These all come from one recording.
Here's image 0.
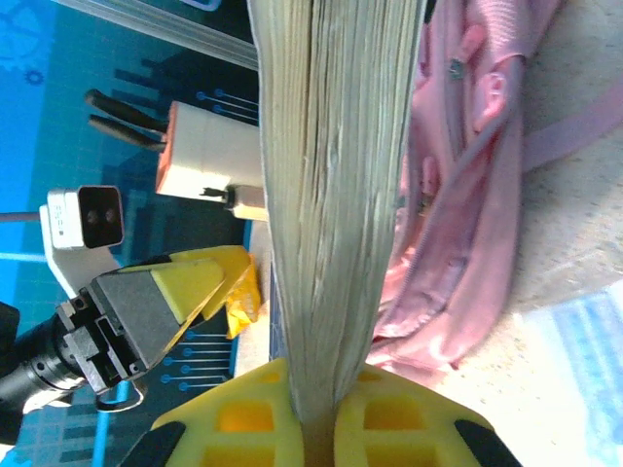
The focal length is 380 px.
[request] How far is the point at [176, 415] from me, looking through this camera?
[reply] 0.066 meters
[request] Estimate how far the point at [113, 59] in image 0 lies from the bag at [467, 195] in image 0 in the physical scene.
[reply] 0.783 meters
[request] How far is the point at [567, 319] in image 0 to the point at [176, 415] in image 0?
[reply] 0.264 meters
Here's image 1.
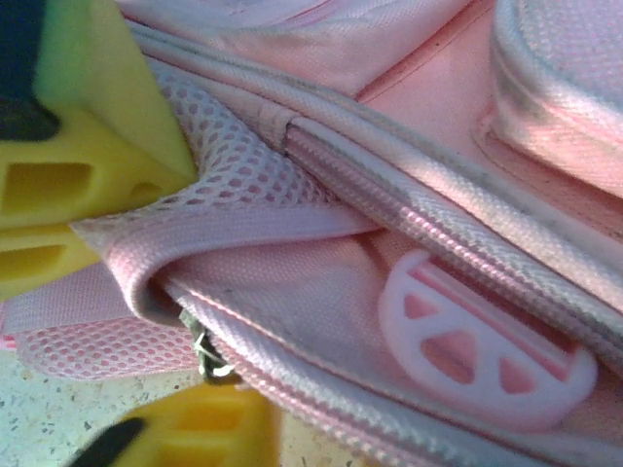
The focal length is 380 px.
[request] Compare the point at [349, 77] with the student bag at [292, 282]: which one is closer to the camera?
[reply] The student bag at [292, 282]
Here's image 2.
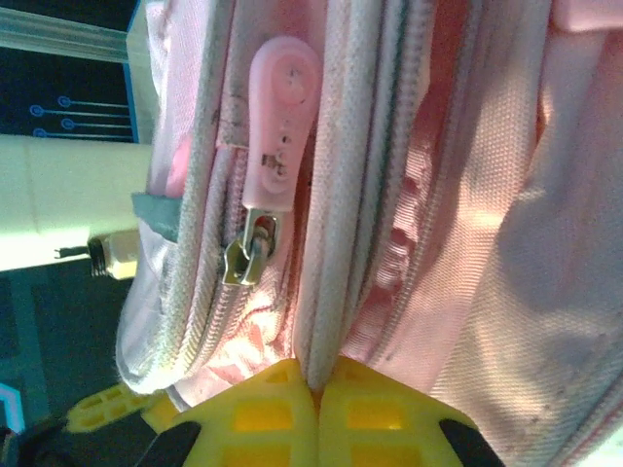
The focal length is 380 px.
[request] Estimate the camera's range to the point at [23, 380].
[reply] 0.561 meters
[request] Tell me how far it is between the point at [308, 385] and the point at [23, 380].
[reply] 0.673 meters
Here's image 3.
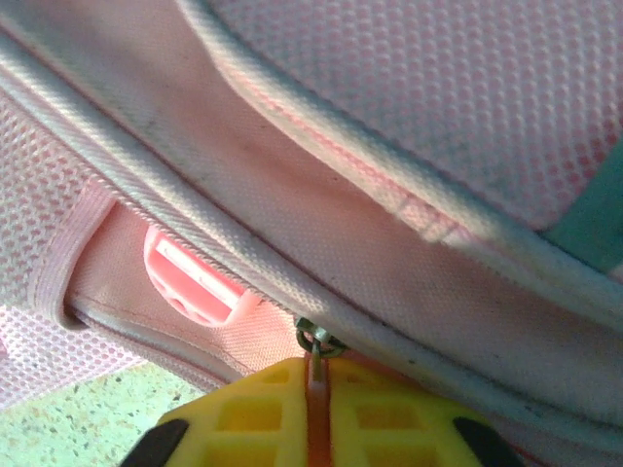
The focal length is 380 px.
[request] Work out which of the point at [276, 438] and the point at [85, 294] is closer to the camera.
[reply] The point at [276, 438]
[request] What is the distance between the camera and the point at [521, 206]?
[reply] 0.063 meters
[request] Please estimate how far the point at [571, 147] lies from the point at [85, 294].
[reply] 0.126 meters
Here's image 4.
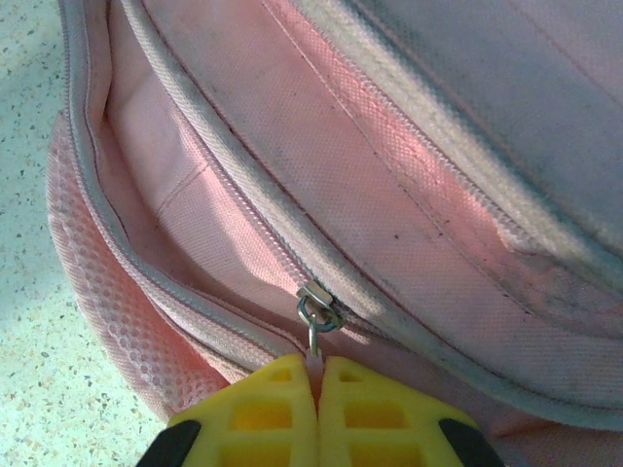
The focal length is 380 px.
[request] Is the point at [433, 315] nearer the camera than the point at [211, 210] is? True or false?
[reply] True
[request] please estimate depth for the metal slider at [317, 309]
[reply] 0.089 meters
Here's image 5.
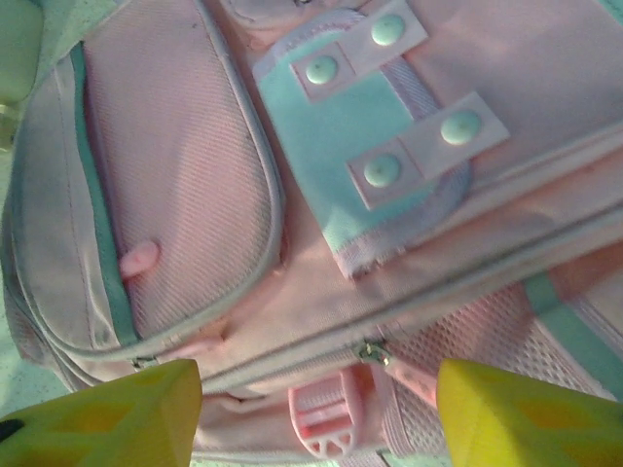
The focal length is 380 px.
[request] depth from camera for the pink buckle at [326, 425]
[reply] 0.169 meters
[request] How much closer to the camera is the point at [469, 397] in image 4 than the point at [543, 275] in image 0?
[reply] 0.185 meters
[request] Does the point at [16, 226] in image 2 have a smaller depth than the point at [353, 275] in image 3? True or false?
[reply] False
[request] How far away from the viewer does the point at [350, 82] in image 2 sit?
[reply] 0.067 meters
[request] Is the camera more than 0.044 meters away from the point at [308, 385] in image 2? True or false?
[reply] True
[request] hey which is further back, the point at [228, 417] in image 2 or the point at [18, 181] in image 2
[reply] The point at [18, 181] in image 2
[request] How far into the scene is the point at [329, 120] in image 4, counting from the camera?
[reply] 0.092 meters
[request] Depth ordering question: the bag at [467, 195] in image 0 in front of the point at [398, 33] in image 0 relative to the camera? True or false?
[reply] False
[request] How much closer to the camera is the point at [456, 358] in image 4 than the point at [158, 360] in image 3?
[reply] 0.039 meters
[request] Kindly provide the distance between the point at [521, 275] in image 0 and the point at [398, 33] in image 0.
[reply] 0.268 meters
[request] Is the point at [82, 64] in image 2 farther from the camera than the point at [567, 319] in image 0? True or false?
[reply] True
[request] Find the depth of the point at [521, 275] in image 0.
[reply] 0.280 meters
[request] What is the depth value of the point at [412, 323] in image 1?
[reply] 0.066 meters
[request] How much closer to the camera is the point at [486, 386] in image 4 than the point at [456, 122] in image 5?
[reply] 0.072 meters
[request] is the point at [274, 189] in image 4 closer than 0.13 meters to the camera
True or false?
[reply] True
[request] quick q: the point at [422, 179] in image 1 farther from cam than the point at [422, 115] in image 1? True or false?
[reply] False
